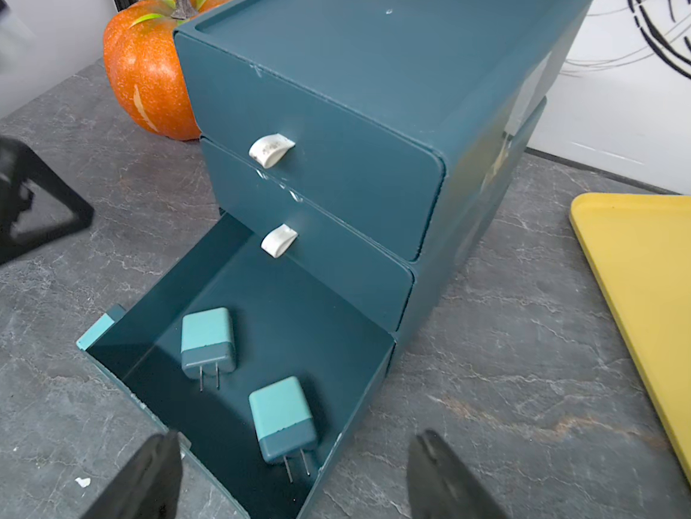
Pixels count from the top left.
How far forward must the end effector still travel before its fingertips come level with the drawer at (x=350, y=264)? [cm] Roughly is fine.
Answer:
16cm.
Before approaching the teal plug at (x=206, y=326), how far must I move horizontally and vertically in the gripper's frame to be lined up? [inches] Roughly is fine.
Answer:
Left by 3in and down by 5in.
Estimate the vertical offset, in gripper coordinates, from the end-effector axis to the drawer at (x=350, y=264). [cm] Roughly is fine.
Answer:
Down by 5cm.
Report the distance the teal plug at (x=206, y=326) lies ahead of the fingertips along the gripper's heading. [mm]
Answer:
201mm.
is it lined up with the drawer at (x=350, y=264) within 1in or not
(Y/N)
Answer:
N.
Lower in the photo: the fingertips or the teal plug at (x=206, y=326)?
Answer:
The fingertips.
